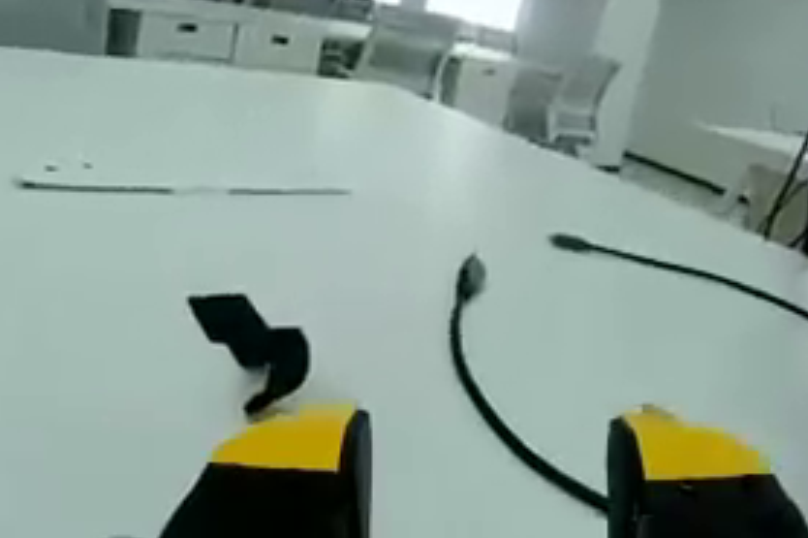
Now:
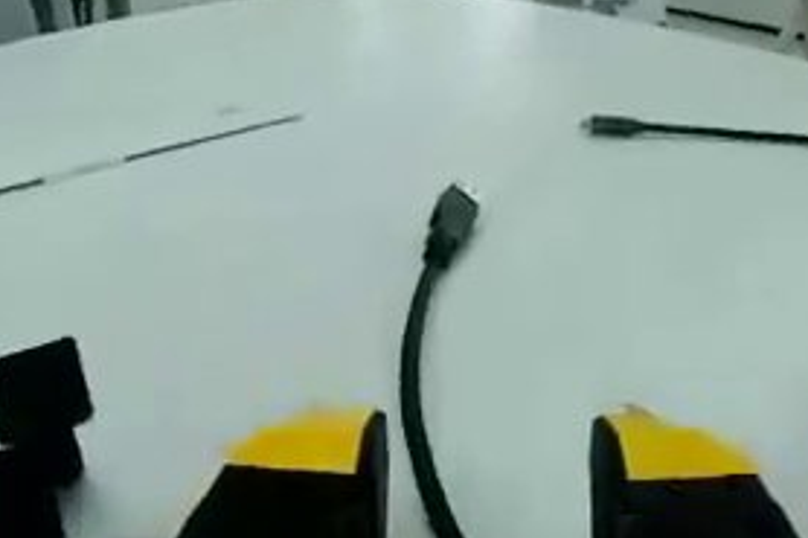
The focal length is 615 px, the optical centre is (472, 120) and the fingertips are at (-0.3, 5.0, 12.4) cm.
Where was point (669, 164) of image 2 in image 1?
[609, 275]
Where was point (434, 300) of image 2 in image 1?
[461, 323]
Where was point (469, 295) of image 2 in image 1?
[481, 321]
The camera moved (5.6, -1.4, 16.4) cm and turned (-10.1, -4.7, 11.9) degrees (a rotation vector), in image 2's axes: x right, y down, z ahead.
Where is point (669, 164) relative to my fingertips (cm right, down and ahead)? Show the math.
In image 1: (609, 275)
Lens distortion: too large to triangulate
Depth ~ 32.1 cm
Right of the camera ~ 10.7 cm
Down from the camera ~ 2.4 cm
Offset = (right, down, depth) - fingertips = (10.7, 2.4, 32.1) - (-0.3, 5.0, 12.4) = (11.0, -2.6, 19.7) cm
Between the fingers? no
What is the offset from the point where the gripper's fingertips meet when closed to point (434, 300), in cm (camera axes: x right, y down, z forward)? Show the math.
In image 1: (461, 323)
Lens distortion: small
With the camera's turn undone = (461, 323) rotated by (10.1, 4.7, -11.9) degrees = (540, 202)
Disparity in x = 540 - 434 = 106 px
Pixels from centre = 540 - 472 = 68 px
Depth = (focal length * move right - pixels from centre * move ahead) / disparity = (615 * 5.6 - 68 * 16.4) / 106 = (3444 - 1115.2) / 106 = 2328.8 / 106 = 22.0 cm
Right of the camera ~ -1.4 cm
Down from the camera ~ 6.6 cm
Offset = (right, down, depth) - fingertips = (-1.4, 6.6, 22.0) - (-0.3, 5.0, 12.4) = (-1.1, 1.6, 9.6) cm
Between the fingers? no
